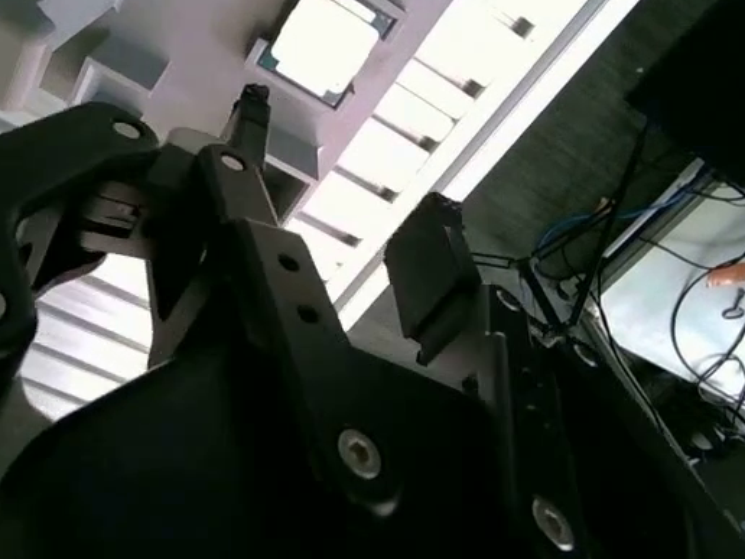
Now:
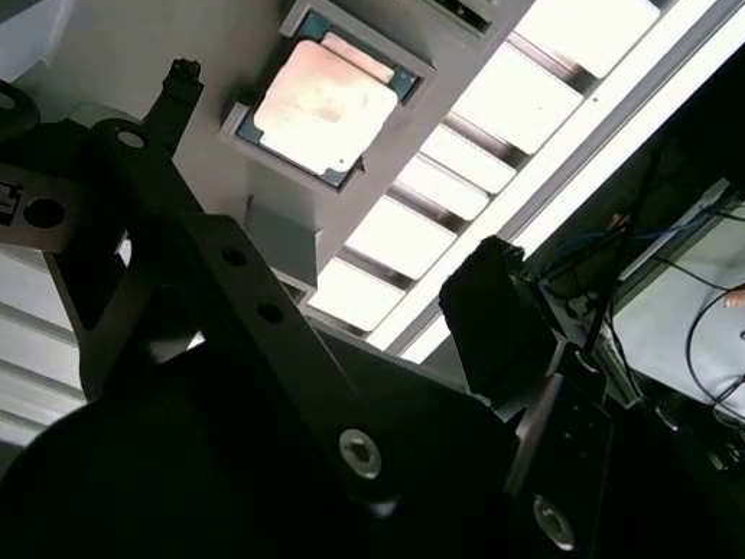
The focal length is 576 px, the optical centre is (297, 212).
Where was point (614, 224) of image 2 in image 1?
[601, 207]
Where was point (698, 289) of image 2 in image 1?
[681, 268]
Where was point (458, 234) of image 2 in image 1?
[429, 153]
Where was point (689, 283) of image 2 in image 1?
[673, 263]
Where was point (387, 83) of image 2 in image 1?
[371, 22]
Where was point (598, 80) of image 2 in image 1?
[534, 26]
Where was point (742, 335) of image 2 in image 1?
[724, 314]
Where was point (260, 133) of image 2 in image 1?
[276, 62]
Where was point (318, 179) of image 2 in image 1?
[319, 100]
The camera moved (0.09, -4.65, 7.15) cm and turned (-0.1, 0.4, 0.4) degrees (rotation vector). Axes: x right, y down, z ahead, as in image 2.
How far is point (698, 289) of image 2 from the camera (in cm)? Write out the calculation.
In image 1: (681, 268)
Lens distortion: small
Corrected for the turn = (681, 268) rotated by (0.1, -0.4, -0.4) degrees = (676, 264)
Parallax in y = 264 − 289 = -25 px
Pixels from centre = 264 − 212 = 52 px
Depth = (focal length × move down − pixels from centre × move ahead) ÷ parallax = (576 × (-4.65) − 52 × 7.15) ÷ (-25) = (-2678.4 − 371.8) ÷ (-25) = -3050.2 ÷ (-25) = 122.0 cm
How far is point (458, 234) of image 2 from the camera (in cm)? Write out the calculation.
In image 1: (429, 153)
Lens distortion: small
Corrected for the turn = (429, 153) rotated by (0.1, -0.4, -0.4) degrees = (424, 151)
Parallax in y = 151 − 234 = -83 px
Pixels from centre = 151 − 212 = -61 px
Depth = (focal length × move down − pixels from centre × move ahead) ÷ parallax = (576 × (-4.65) − (-61) × 7.15) ÷ (-83) = (-2678.4 − (-436.15)) ÷ (-83) = -2242.25 ÷ (-83) = 27.0 cm
